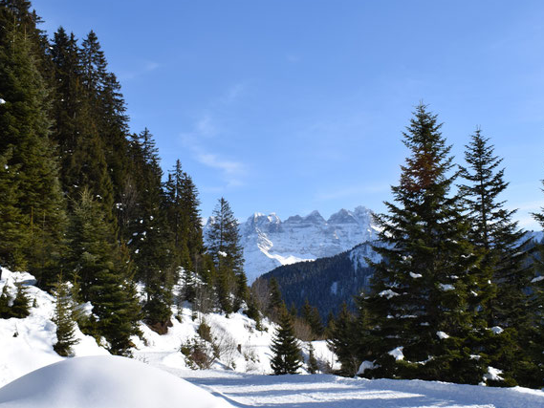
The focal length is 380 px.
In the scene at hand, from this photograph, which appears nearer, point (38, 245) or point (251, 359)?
point (38, 245)

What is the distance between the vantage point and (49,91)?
24876mm

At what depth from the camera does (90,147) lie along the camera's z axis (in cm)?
4039

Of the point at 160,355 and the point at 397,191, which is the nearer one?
the point at 397,191

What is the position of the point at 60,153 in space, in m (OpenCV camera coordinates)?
(-19.56, -4.62, 36.86)

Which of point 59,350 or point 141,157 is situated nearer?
point 59,350

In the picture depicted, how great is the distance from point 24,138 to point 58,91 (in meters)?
23.0

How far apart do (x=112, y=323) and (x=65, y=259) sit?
4.70 meters

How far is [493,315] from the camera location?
18.1m

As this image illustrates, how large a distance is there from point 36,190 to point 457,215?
22.3 metres

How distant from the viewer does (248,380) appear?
1868 centimetres

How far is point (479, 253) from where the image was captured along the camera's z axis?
1564 cm

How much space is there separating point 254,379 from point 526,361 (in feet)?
39.5

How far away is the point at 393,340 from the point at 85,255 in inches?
701

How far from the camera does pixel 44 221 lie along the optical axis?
2110 centimetres

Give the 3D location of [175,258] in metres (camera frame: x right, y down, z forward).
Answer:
(-13.14, 7.58, 52.87)

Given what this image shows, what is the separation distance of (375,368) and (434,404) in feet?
23.8

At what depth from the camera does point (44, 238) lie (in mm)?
20981

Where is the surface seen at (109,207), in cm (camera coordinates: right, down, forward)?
(-1610, 47, 3896)

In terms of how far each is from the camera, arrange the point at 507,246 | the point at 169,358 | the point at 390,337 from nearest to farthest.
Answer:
the point at 390,337
the point at 507,246
the point at 169,358

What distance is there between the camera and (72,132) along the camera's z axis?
38840mm

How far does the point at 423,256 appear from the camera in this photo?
1607cm

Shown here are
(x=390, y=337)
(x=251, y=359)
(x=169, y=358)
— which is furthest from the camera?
(x=251, y=359)
